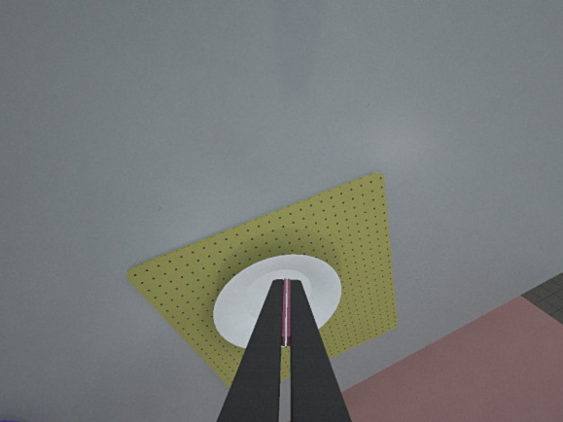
Relative to my gripper, is the plate seen at (255,287) on the left or the right?

left

how far to strafe and how far to raise or lower to aim at point (84,119)
Use cm.

left by 13.6, then up by 9.6

Should the end effector go left or right so it's aligned with point (187,175)?

left

